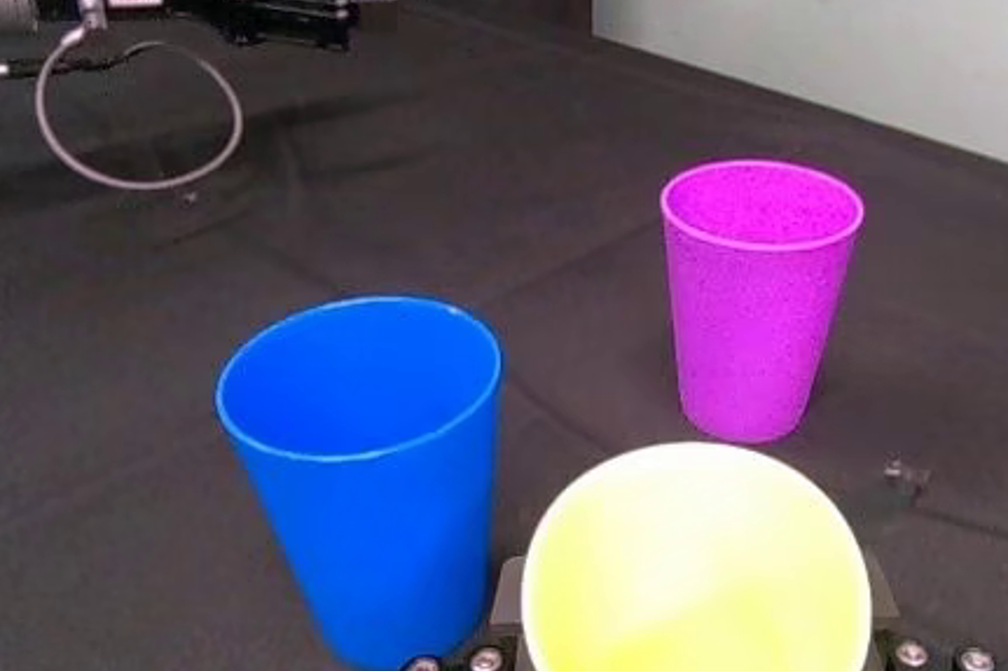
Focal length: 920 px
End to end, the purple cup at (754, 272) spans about 0.095 m.
